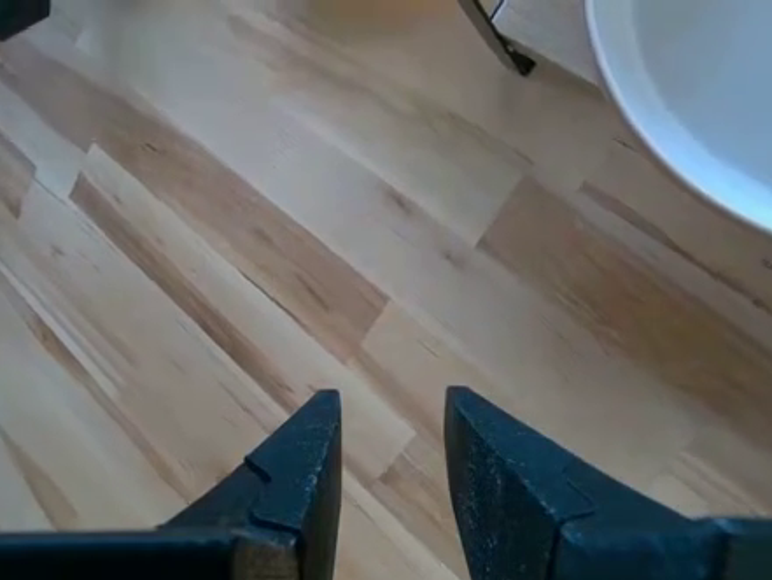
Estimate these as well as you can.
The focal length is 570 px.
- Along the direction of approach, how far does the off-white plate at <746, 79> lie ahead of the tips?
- 8.8 centimeters.
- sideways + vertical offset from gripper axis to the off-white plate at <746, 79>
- 11.2 centimeters to the right, 6.3 centimeters up.
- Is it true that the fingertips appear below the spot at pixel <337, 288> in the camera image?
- Yes.
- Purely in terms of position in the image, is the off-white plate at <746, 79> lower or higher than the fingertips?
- Higher.
